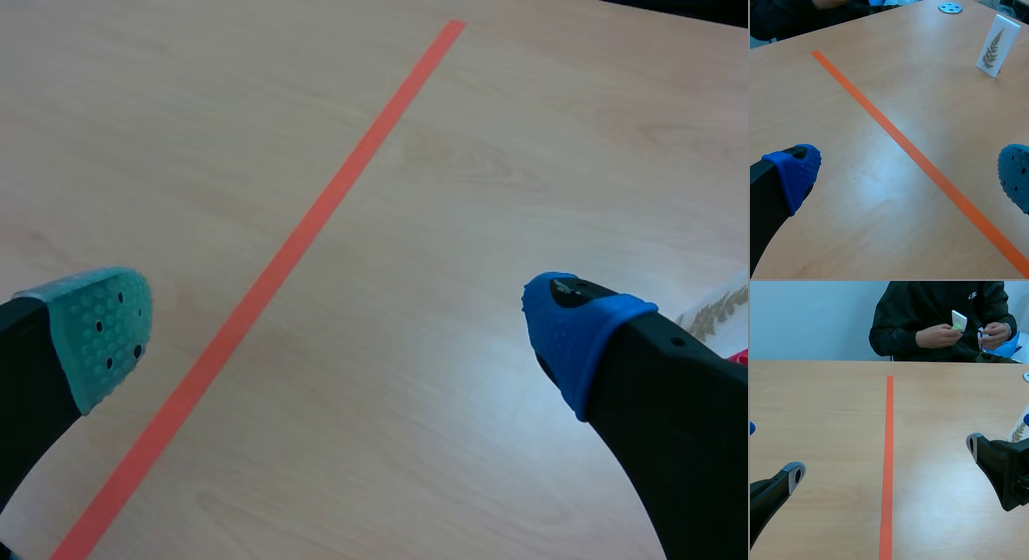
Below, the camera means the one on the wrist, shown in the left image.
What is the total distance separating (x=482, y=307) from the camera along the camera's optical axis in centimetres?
34.4

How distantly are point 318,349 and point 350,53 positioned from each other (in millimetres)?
344

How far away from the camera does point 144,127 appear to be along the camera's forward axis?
461mm

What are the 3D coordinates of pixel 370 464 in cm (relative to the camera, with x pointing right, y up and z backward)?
(-0.7, -12.1, -29.4)

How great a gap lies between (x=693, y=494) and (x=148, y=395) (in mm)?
336

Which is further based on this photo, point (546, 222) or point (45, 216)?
point (45, 216)

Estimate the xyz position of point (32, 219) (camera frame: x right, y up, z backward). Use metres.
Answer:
(-0.316, 0.052, -0.408)

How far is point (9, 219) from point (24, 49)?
272mm

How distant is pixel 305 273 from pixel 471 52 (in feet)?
1.034

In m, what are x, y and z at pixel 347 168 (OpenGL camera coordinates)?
(-0.031, 0.101, -0.418)

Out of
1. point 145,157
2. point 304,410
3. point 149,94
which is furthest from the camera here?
point 149,94

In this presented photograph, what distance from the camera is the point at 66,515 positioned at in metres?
0.286

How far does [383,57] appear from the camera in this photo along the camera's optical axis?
0.494 meters

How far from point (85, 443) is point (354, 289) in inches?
8.47

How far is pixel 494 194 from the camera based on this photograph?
0.395m

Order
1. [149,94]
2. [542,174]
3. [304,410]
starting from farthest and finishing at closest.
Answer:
[149,94], [542,174], [304,410]

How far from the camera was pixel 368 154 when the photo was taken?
42.5cm

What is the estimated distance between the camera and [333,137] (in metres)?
0.439

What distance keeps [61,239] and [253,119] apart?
0.679 feet

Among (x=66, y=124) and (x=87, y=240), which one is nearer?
(x=87, y=240)

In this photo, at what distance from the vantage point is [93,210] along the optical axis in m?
0.410

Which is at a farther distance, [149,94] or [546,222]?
[149,94]

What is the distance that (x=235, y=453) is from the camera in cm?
30.0
